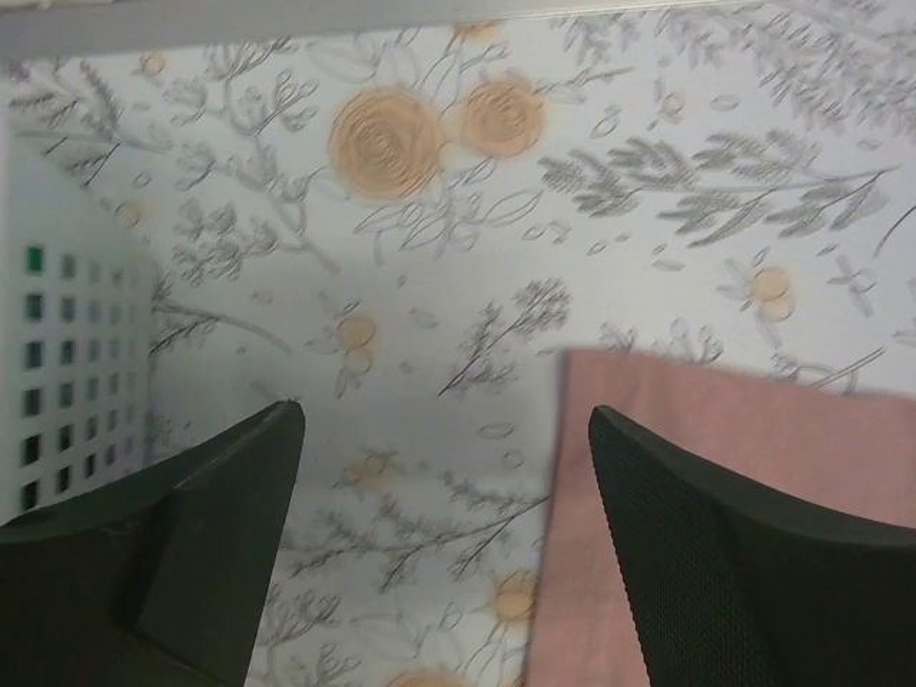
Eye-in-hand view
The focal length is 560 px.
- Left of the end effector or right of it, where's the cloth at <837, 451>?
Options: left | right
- right
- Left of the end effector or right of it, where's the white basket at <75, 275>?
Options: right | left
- left
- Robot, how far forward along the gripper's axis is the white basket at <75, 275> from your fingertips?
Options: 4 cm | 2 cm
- 2 cm
